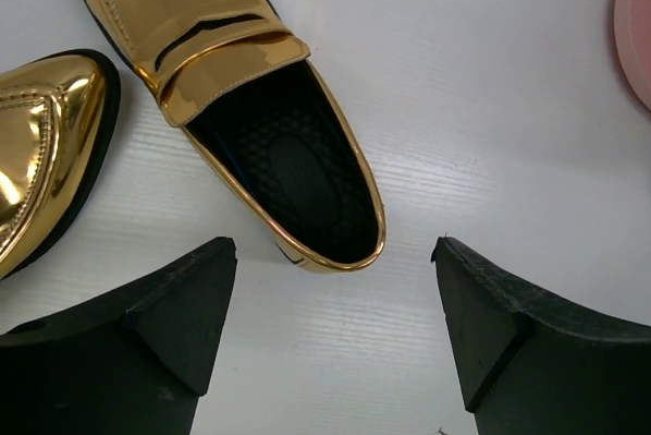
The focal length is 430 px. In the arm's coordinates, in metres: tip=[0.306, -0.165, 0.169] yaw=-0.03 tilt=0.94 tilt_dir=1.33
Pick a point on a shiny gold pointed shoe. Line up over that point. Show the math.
Shiny gold pointed shoe: pixel (59, 100)
Spot straight below the gripper: (288, 228)
Gap right in the picture ≈ -0.121 m
Gap up in the picture ≈ 0.069 m
Picture right, in the arm's axes = (cos(yaw), sin(yaw)) = (cos(-0.03), sin(-0.03)) = (1.000, -0.030)
Picture up, in the arm's axes = (-sin(yaw), cos(yaw)) = (0.030, 1.000)
Move = gap right × picture right + gap up × picture up = -0.121 × (1.000, -0.030) + 0.069 × (0.030, 1.000) = (-0.119, 0.073) m
New position = tip + move = (0.306, -0.165) + (-0.119, 0.073) = (0.187, -0.092) m
Distance to move = √((-0.119)² + 0.073²) = 0.140 m
Lined up to begin with (within 0.02 m)? 0.140 ≥ 0.02, so no
